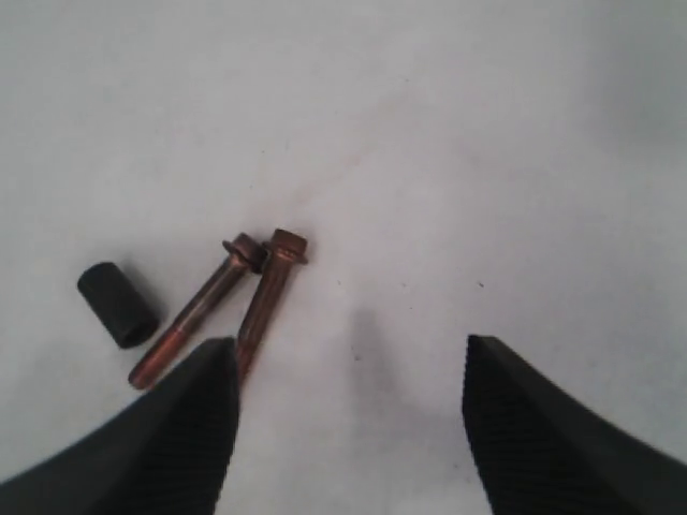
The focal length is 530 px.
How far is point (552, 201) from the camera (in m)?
0.195
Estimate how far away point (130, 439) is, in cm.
7.6
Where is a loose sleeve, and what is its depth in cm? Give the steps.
Pixel: (118, 304)
Edge pixels: (85, 271), (148, 338)
Apparent size = √((148 - 85)² + (338 - 271)²) = 92 px
True size ≈ 3.6 cm
Distance = focal length × true size / apparent size = 530 × 3.6 / 92 = 20.7 cm
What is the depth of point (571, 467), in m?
0.070
